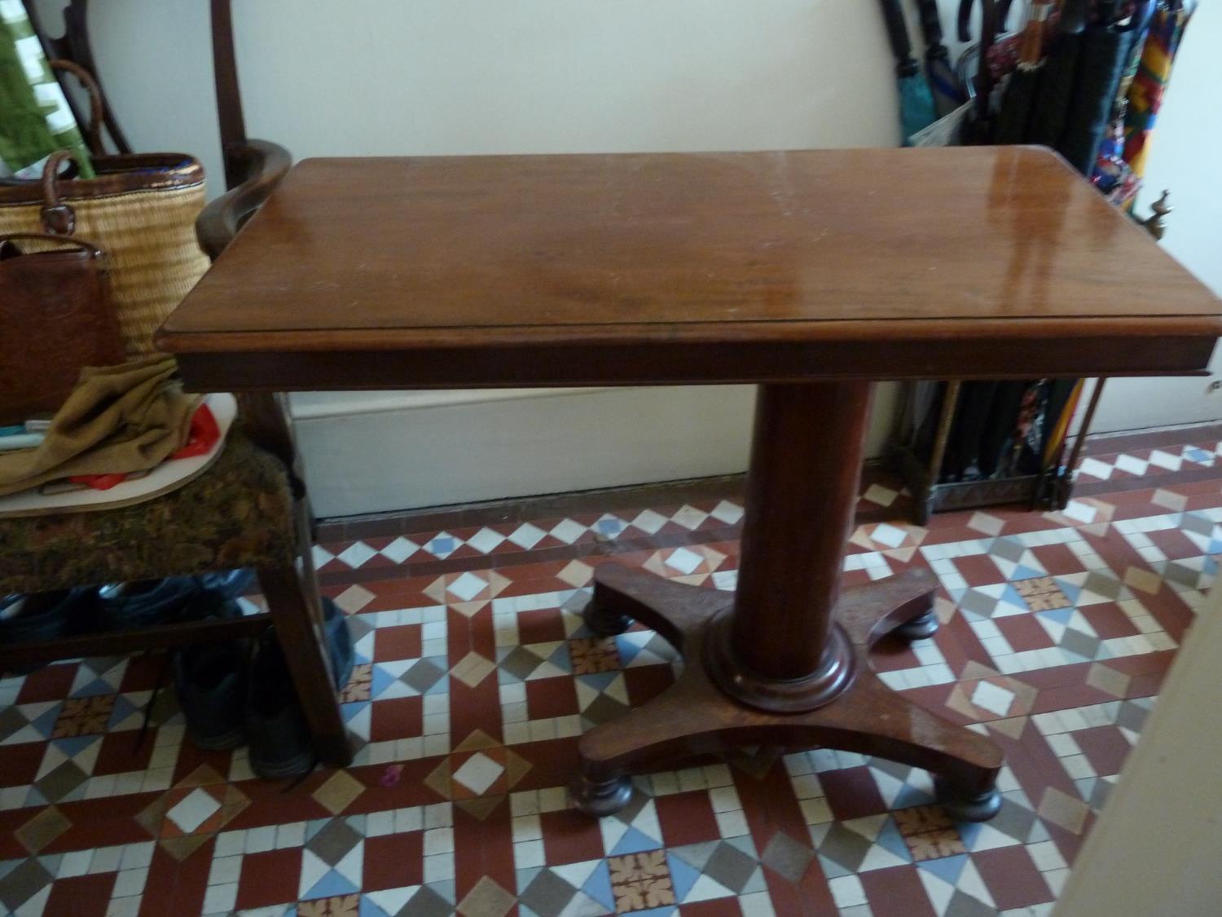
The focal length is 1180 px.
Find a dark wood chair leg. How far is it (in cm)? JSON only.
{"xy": [308, 658], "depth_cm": 139.2}
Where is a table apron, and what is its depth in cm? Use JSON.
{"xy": [682, 364], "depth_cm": 100.8}
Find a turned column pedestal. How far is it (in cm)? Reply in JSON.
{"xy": [786, 628], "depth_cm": 141.9}
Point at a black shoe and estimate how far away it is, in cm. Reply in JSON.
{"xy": [168, 599], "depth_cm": 161.1}
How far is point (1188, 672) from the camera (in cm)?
71.4
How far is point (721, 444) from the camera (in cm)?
200.0
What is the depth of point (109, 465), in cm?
126.1
